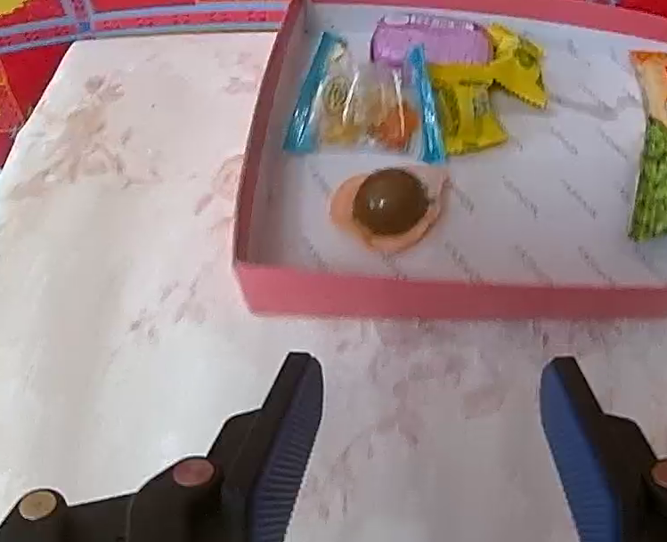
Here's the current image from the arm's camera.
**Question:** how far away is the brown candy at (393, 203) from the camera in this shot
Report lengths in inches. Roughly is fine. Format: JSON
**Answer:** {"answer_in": 8}

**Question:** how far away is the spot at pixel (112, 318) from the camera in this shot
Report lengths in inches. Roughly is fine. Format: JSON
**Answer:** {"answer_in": 7}

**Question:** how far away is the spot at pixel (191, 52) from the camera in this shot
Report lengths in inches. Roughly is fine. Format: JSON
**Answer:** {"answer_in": 10}

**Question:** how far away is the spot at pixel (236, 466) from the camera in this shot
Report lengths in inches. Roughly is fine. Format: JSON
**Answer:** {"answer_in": 3}

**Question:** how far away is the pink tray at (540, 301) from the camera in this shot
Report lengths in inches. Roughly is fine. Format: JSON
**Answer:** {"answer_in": 7}

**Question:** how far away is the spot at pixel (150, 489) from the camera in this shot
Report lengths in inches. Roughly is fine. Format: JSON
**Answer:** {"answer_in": 3}

